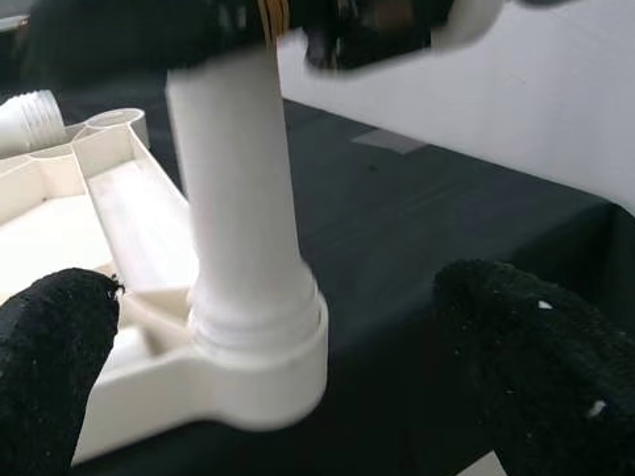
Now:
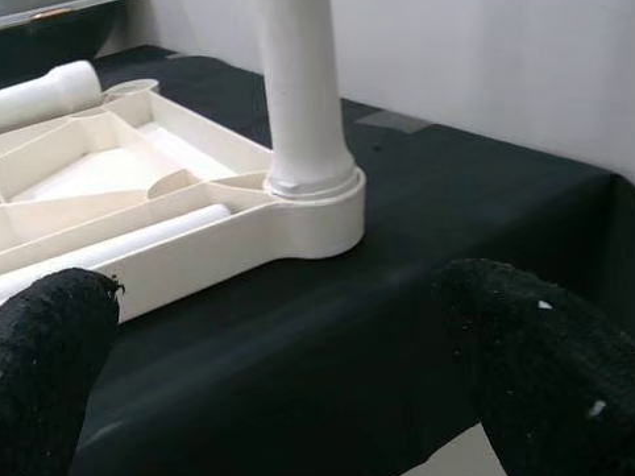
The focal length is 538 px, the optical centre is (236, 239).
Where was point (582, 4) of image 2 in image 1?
[582, 31]
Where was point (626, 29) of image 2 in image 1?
[626, 58]
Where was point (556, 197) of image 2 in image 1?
[555, 227]
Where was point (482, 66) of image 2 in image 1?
[479, 89]
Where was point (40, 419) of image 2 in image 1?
on the gripper
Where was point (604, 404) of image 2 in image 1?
on the gripper
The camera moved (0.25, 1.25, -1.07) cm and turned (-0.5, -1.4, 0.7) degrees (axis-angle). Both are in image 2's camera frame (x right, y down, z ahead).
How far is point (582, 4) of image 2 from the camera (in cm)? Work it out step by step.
Match in image 1: (582, 31)
Lens distortion: small
Without the rotation = (582, 31) rotated by (0.5, 1.4, -0.7) degrees = (599, 18)
Disparity in x = 599 − 582 = 17 px
Pixels from centre = 599 − 236 = 363 px
Depth = (focal length × move right − pixels from centre × move ahead) / disparity = (538 × 0.25 − 363 × (-1.07)) / 17 = (134.5 − (-388.41)) / 17 = 522.91 / 17 = 30.8 cm
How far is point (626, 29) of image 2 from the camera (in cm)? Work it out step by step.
Match in image 1: (626, 58)
Lens distortion: small
Without the rotation = (626, 58) rotated by (0.5, 1.4, -0.7) degrees = (645, 44)
Disparity in x = 645 − 626 = 19 px
Pixels from centre = 645 − 236 = 409 px
Depth = (focal length × move right − pixels from centre × move ahead) / disparity = (538 × 0.25 − 409 × (-1.07)) / 19 = (134.5 − (-437.63)) / 19 = 572.13 / 19 = 30.1 cm
